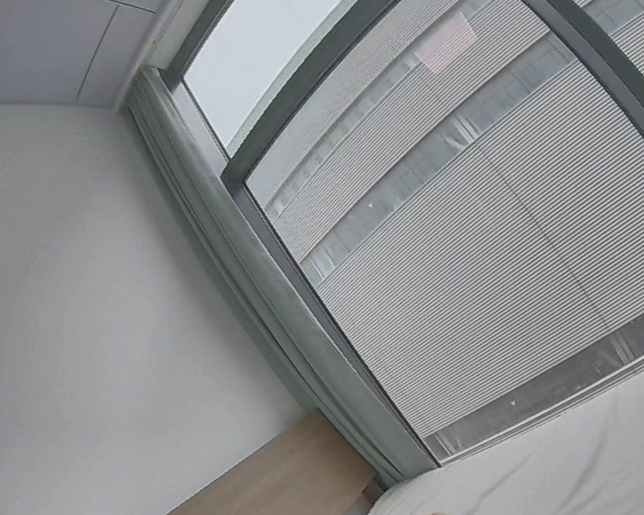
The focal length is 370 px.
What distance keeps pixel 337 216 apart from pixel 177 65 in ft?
4.885

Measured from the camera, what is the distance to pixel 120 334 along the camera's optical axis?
1.392 meters

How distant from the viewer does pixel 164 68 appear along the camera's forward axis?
2212 mm

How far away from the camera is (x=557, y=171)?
1.061m

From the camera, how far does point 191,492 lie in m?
1.085

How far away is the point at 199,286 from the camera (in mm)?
1762

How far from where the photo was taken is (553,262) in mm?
1082

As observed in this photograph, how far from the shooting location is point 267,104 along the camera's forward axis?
70.46 inches

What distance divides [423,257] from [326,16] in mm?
1160

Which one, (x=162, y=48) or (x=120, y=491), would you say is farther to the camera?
(x=162, y=48)

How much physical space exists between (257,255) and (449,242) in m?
0.800

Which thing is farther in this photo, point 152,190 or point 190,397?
point 152,190

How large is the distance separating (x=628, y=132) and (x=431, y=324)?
994mm

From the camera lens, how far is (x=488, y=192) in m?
1.212

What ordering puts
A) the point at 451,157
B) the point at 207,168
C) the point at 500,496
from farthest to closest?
1. the point at 207,168
2. the point at 451,157
3. the point at 500,496

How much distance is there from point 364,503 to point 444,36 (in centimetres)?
185.4

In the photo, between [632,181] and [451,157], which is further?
[451,157]

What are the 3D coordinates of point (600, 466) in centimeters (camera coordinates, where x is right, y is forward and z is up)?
(58.1, 55.2, -44.0)

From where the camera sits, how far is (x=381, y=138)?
1455 millimetres

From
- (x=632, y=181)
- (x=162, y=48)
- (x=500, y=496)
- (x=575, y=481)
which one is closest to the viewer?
(x=575, y=481)

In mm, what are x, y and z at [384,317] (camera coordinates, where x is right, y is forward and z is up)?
(255, 1516, -244)

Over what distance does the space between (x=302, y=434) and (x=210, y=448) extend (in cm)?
37.4

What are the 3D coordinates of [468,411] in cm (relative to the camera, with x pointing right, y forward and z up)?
(56.4, 129.9, -60.9)
